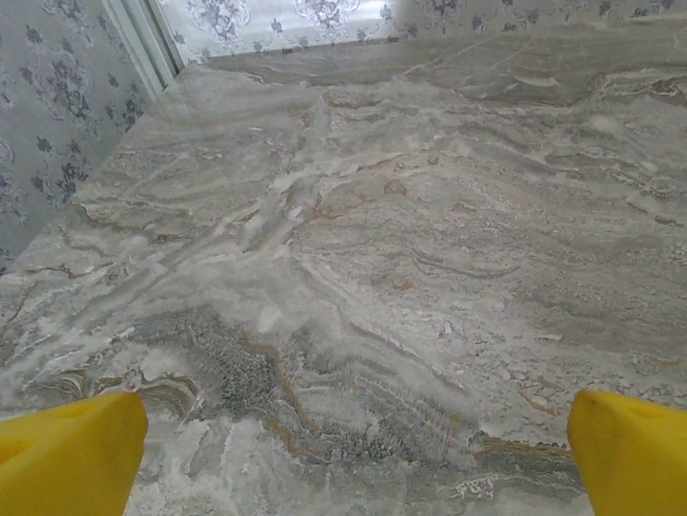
[request] Can you tell how far the spot at (x=106, y=350) is from the camera? In inches, please.
[reply] 8.0 in
[request] closer one? the spot at (x=487, y=424) / the spot at (x=280, y=283)
[reply] the spot at (x=487, y=424)
[request] Tell me the distance between the spot at (x=106, y=350) and the spot at (x=487, y=424). In inches, please.
[reply] 6.9 in
